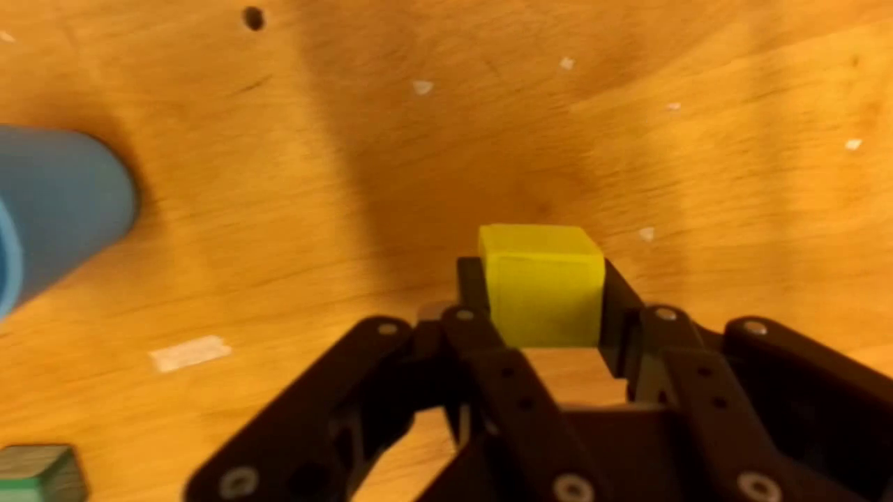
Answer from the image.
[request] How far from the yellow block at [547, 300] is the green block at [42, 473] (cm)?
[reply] 29.1 cm
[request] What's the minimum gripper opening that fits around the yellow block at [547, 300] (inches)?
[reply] 1.4 in
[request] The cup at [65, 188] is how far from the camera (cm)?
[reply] 19.3 cm
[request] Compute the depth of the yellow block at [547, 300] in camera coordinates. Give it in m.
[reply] 0.150 m
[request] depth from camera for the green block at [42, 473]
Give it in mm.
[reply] 271 mm
